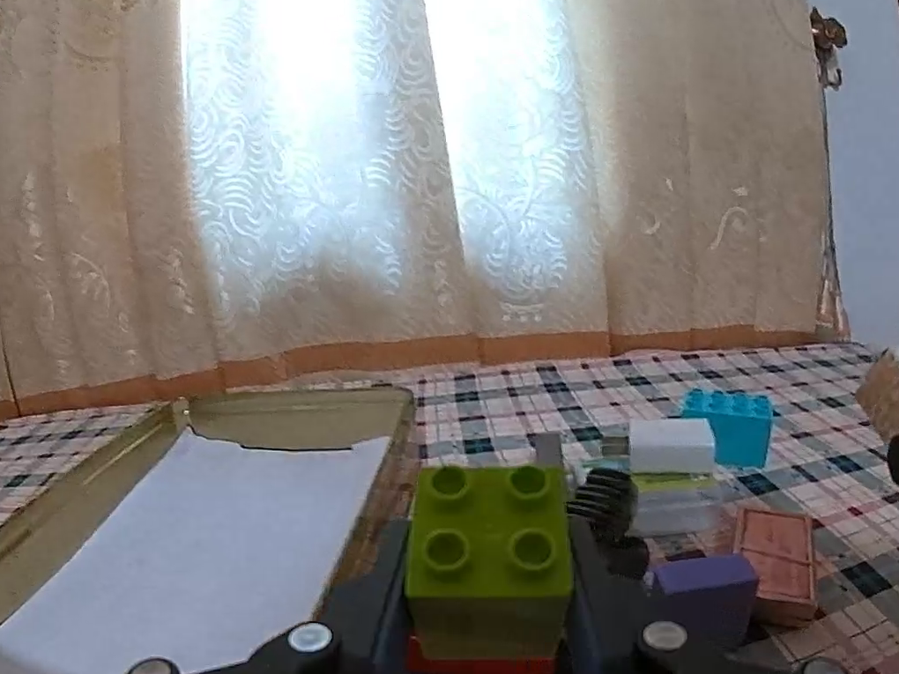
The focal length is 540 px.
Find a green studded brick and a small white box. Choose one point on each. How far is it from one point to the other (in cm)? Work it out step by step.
Green studded brick: pixel (489, 546), depth: about 9.8 cm
Small white box: pixel (671, 448), depth: about 27.5 cm
Gap in the image plane: about 9.8 cm
Depth gap = 27.5 - 9.8 = 17.7 cm
Straight-line distance = sqrt(gap in the image plane^2 + depth gap^2) = sqrt(9.8^2 + 17.7^2) = 20.2 cm
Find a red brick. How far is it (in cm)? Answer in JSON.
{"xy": [479, 672], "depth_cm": 18.1}
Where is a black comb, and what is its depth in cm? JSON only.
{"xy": [605, 497], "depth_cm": 23.1}
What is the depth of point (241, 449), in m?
0.379
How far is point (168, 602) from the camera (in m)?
0.217
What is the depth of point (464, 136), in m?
0.490
